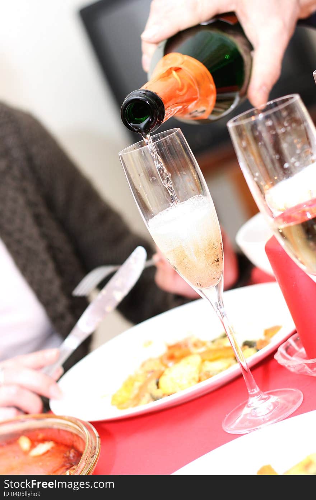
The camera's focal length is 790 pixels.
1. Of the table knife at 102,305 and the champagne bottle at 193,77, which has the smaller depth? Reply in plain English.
Of the table knife at 102,305 and the champagne bottle at 193,77, the lower depth value goes to the champagne bottle.
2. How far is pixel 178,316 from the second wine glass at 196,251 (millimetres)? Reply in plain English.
In the real scene, pixel 178,316 and the second wine glass at 196,251 are separated by 172 mm, point to point.
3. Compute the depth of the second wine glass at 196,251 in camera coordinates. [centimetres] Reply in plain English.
From the lens, the second wine glass at 196,251 is about 51.9 cm away.
